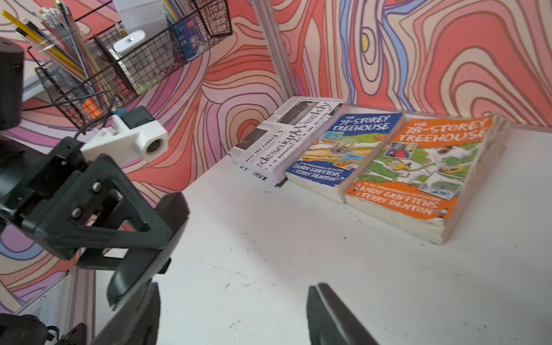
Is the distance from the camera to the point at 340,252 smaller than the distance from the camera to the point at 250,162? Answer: yes
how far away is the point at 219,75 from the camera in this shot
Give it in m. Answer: 0.670 m
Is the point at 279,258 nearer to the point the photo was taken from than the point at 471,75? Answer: yes
